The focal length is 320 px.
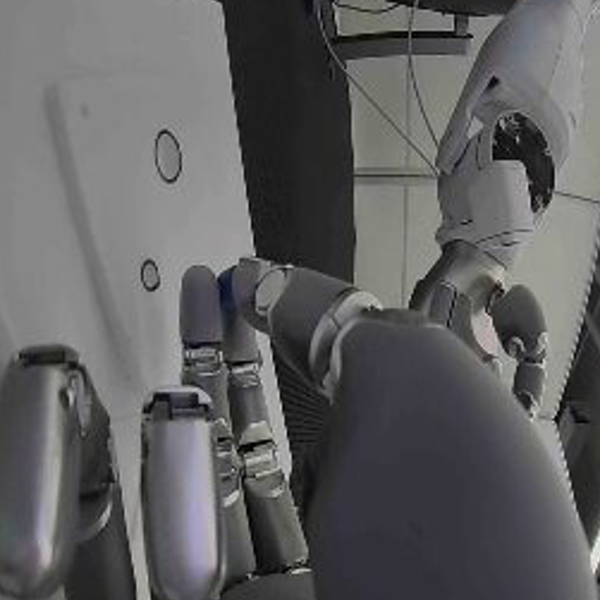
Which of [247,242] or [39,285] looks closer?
[39,285]

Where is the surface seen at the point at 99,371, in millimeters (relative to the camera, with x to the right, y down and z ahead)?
(-83, 20, 116)

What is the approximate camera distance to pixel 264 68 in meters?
0.30

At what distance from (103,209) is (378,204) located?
1.24 meters

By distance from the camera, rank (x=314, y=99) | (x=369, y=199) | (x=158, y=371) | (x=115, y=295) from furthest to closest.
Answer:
1. (x=369, y=199)
2. (x=314, y=99)
3. (x=158, y=371)
4. (x=115, y=295)

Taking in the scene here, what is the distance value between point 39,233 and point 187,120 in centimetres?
10.9

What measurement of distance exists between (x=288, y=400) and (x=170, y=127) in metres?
0.28

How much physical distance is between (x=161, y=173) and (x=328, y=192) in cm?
53.1

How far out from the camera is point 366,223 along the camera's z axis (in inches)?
50.66

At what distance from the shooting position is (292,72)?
0.40m

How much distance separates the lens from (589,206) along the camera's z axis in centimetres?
93.8

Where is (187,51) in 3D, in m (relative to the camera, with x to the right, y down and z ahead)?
(-0.068, -0.125, 0.175)

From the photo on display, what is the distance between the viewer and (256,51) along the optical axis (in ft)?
0.94

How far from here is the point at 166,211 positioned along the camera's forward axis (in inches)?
6.26

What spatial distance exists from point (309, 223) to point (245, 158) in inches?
9.42

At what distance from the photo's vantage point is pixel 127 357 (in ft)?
0.44

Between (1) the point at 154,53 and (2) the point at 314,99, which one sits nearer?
(1) the point at 154,53

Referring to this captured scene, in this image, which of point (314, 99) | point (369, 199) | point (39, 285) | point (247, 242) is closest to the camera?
point (39, 285)

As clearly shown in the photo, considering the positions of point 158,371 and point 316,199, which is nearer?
point 158,371

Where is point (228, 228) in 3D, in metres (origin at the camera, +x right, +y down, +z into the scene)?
(-0.051, -0.042, 0.231)

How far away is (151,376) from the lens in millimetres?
148

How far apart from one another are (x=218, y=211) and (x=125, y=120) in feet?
0.30

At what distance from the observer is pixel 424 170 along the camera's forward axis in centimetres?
118.1
